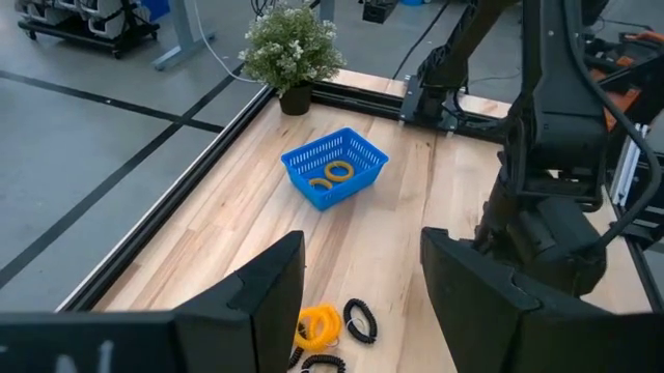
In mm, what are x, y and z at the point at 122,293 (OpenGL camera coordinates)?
(-285, -141, -448)

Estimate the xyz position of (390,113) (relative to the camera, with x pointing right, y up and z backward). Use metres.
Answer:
(0.126, 0.172, -0.759)

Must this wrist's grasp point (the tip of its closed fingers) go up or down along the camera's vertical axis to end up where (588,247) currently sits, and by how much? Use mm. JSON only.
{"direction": "down", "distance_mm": 28}

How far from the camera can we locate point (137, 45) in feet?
9.002

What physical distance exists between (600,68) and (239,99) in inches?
89.78

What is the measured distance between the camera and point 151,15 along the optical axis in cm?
291.9

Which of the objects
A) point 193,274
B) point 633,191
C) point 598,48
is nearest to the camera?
point 193,274

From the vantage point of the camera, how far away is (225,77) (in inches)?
98.62

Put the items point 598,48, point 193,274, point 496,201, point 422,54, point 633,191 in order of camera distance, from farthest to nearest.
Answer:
point 422,54 → point 598,48 → point 633,191 → point 193,274 → point 496,201

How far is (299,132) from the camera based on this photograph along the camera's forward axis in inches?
28.02

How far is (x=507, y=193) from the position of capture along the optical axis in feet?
1.039

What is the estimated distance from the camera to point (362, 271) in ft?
1.612

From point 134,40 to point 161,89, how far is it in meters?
0.741

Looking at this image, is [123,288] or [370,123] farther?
[370,123]

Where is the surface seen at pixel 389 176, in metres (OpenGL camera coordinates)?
(0.103, 0.024, -0.633)

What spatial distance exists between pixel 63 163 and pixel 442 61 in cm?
203.3

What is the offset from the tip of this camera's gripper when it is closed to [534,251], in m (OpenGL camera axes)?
(0.162, -0.034, -0.177)

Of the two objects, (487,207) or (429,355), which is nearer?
(487,207)

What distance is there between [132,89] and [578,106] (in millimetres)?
2663

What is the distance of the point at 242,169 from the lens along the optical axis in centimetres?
62.3

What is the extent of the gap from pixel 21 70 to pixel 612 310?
3414mm

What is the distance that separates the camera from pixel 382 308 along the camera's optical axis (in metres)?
0.456

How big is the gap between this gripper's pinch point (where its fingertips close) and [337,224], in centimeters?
44.1

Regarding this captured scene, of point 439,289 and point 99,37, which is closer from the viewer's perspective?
point 439,289

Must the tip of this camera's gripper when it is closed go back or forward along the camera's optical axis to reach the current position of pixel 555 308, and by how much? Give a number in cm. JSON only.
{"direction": "back", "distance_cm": 5.1}

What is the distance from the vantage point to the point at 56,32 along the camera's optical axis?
8.383ft

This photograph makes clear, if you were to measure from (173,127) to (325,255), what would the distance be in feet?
6.185
